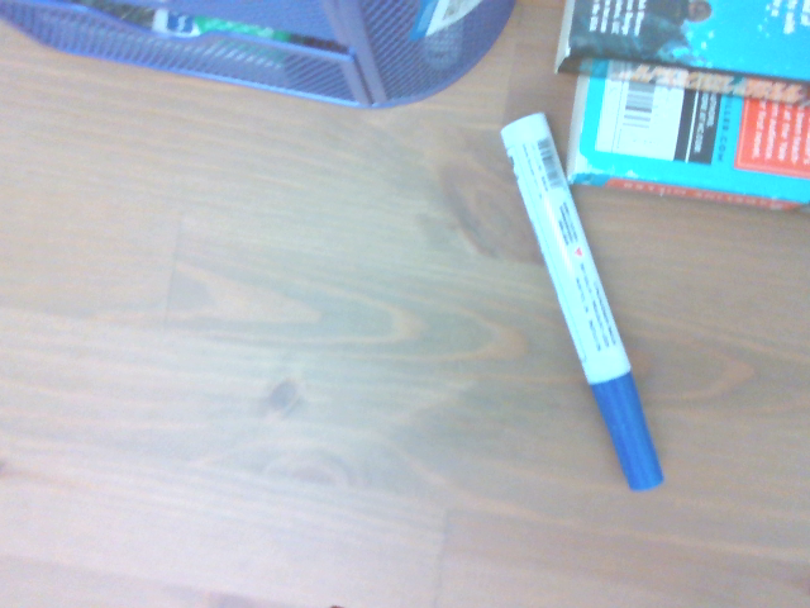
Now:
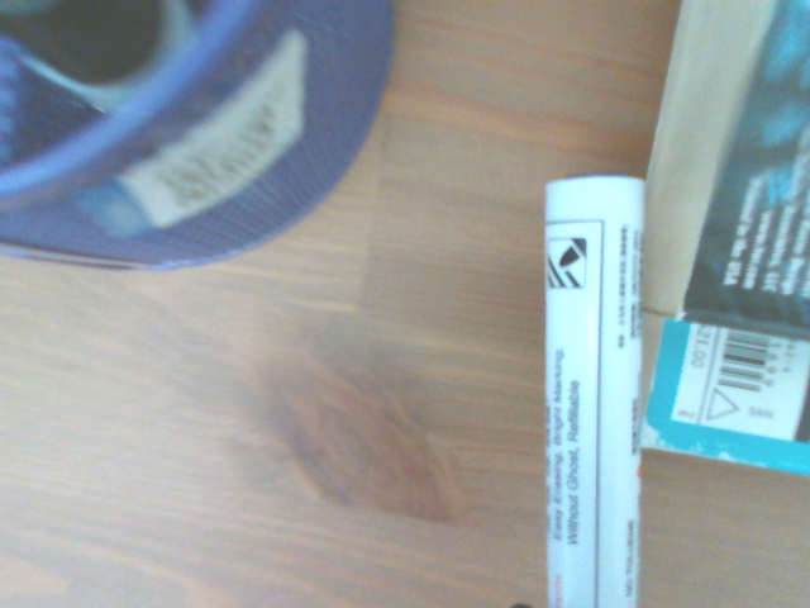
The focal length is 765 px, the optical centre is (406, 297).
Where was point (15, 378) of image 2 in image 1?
[294, 176]
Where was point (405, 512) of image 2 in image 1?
[532, 262]
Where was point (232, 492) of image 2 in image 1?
[423, 249]
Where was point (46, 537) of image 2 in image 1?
[310, 278]
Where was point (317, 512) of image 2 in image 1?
[476, 262]
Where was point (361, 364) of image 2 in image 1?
[504, 165]
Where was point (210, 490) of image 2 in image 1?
[409, 248]
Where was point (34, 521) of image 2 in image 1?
[303, 267]
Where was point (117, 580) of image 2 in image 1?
[352, 305]
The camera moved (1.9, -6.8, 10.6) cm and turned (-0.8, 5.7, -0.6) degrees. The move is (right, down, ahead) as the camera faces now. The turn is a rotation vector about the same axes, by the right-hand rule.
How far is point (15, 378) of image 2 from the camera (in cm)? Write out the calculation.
In image 1: (294, 176)
Lens distortion: small
Without the rotation = (294, 176) rotated by (0.8, -5.7, 0.6) degrees = (216, 161)
Disparity in y = 161 - 378 = -217 px
Pixels from centre = 161 - 297 = -136 px
Depth = (focal length · move down - pixels from centre · move ahead) / disparity = (765 · (-6.8) - (-136) · 10.6) / (-217) = (-5202 - (-1441.6)) / (-217) = -3760.4 / (-217) = 17.3 cm
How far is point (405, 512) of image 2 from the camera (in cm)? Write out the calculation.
In image 1: (532, 262)
Lens distortion: small
Without the rotation = (532, 262) rotated by (0.8, -5.7, 0.6) degrees = (455, 253)
Disparity in y = 253 - 512 = -259 px
Pixels from centre = 253 - 297 = -44 px
Depth = (focal length · move down - pixels from centre · move ahead) / disparity = (765 · (-6.8) - (-44) · 10.6) / (-259) = (-5202 - (-466.4)) / (-259) = -4735.6 / (-259) = 18.3 cm
